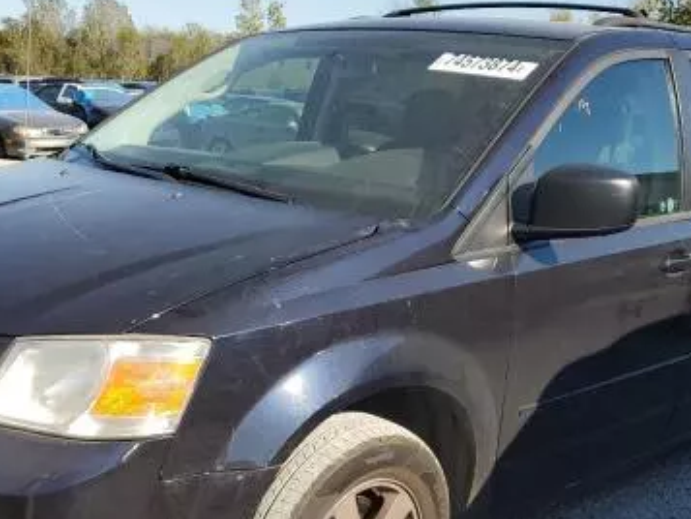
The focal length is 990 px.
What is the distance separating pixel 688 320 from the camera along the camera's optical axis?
142 inches

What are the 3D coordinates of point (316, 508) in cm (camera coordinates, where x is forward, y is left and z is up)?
(234, 7, -60)

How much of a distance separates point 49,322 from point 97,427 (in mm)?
261

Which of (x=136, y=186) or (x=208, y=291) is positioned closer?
(x=208, y=291)

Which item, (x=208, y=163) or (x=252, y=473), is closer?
(x=252, y=473)

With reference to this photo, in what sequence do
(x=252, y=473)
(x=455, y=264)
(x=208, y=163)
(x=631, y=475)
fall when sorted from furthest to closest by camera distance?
(x=631, y=475), (x=208, y=163), (x=455, y=264), (x=252, y=473)

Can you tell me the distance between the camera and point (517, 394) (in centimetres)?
292

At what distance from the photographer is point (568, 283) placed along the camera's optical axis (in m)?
3.02

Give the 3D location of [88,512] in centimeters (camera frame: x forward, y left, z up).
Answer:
(203, 54, -53)

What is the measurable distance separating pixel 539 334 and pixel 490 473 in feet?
1.43

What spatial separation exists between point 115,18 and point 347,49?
162 ft

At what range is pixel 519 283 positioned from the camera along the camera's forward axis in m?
2.85

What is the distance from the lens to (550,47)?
3277 mm

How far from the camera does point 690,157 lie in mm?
3680

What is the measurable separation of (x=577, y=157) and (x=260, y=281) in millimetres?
1292

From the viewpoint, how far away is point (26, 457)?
2.05 meters

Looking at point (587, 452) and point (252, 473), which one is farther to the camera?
point (587, 452)

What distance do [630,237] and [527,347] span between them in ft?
2.14

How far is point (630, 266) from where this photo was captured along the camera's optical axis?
10.7 ft

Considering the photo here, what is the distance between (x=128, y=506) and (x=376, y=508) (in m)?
0.77

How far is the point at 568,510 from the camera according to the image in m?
3.92

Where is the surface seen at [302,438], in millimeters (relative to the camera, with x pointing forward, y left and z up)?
(2319, 101, -424)

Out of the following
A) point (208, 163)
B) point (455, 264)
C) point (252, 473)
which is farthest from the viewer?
point (208, 163)
